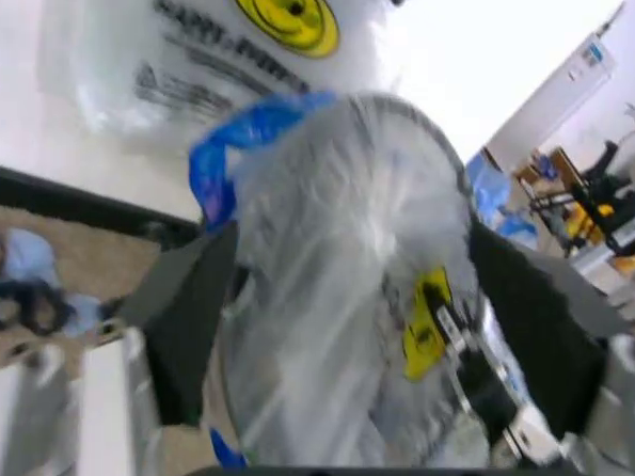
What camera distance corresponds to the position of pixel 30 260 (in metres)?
0.44

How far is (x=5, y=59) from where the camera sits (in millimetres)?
364

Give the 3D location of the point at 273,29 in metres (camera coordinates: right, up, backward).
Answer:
(-0.048, 0.172, -0.381)

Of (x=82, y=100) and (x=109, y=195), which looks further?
(x=109, y=195)

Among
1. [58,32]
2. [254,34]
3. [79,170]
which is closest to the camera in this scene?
[58,32]

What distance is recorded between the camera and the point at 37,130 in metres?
0.42

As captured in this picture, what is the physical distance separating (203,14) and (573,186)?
3772 mm

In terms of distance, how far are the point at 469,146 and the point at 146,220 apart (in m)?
0.60

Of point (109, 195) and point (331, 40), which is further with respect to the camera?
point (109, 195)

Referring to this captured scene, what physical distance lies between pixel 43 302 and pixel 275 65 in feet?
1.20

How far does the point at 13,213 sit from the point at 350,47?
462 millimetres

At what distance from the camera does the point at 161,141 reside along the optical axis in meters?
0.41

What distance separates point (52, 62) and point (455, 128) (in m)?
0.59

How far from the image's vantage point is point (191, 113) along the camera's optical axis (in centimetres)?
41.5

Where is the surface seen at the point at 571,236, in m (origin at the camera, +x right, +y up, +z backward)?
(2.403, 0.011, -3.201)

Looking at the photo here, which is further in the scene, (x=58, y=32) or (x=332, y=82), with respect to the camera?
(x=332, y=82)

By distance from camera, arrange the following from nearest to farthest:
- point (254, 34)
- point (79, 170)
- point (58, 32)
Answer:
point (58, 32), point (254, 34), point (79, 170)

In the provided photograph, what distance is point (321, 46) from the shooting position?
397 millimetres

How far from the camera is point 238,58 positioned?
395mm

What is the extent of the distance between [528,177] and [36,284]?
3.91 m

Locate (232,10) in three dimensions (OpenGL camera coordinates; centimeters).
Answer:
(-8.9, 17.8, -36.1)

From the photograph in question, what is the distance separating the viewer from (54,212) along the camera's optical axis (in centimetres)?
48.4

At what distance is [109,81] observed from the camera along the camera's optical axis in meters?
0.35
